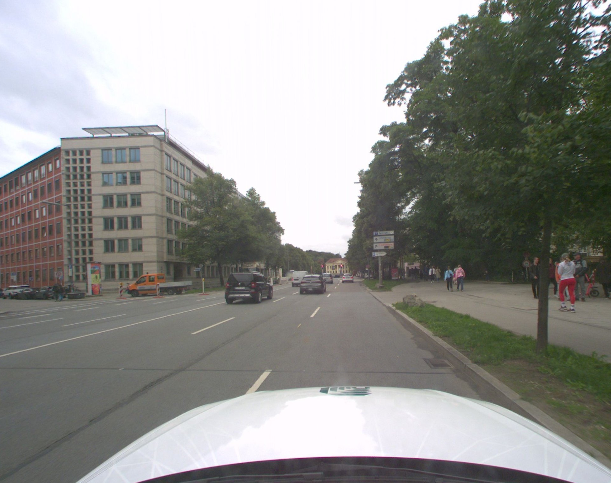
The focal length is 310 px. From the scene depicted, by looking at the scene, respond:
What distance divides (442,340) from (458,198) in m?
2.71

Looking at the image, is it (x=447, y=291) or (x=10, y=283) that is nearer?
(x=447, y=291)

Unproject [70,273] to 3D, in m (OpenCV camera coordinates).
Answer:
(-31.57, 4.53, 45.79)

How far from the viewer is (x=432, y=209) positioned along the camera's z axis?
91.4ft

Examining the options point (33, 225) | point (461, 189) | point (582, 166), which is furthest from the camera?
point (33, 225)

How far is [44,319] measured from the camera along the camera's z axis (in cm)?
1497

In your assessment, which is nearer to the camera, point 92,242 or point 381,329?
point 381,329

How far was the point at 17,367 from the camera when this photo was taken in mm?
5603

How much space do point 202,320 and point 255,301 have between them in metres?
5.11

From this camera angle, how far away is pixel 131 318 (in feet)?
41.0

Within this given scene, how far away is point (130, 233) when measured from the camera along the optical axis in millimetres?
44808

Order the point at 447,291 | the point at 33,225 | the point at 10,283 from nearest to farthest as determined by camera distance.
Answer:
1. the point at 447,291
2. the point at 33,225
3. the point at 10,283

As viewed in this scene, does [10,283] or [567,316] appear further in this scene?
[10,283]

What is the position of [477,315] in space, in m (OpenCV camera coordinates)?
(5.34, 2.25, 8.72)

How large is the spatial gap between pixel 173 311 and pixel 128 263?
114ft

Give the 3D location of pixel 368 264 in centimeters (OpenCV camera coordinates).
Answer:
(929, 337, 4318)

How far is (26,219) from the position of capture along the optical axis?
54721 millimetres

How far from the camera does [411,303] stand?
1088 cm

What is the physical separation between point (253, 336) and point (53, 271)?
52.6m

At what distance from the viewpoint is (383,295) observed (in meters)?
19.9

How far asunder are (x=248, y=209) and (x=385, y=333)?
1700 inches

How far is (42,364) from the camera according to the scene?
573 centimetres

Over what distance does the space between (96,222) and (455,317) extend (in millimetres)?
49489
